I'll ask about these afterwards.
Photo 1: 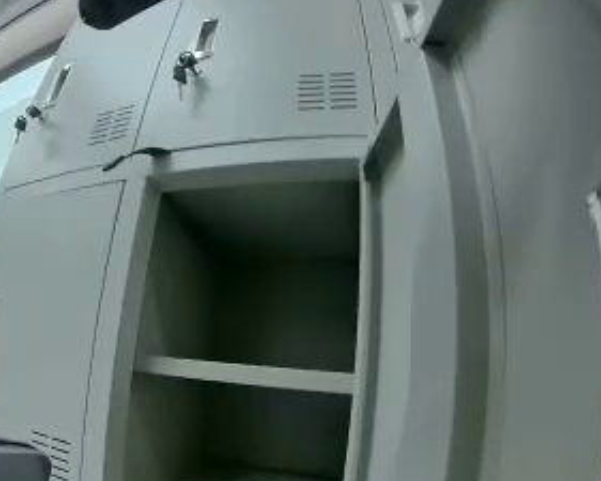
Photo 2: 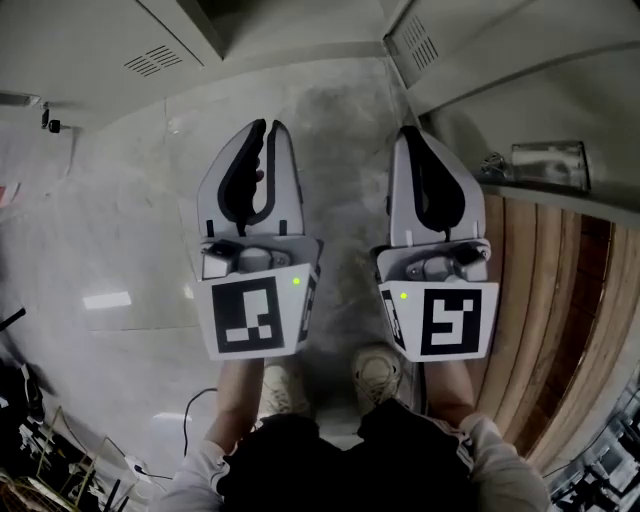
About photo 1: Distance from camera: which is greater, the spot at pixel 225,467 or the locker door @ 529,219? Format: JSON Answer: {"result": "spot at pixel 225,467"}
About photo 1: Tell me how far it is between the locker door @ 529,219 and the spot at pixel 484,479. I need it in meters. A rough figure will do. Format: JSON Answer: {"result_m": 0.11}
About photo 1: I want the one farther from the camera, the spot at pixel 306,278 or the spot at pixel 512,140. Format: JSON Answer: {"result": "spot at pixel 306,278"}
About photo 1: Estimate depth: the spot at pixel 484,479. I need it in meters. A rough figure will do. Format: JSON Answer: {"result_m": 0.11}
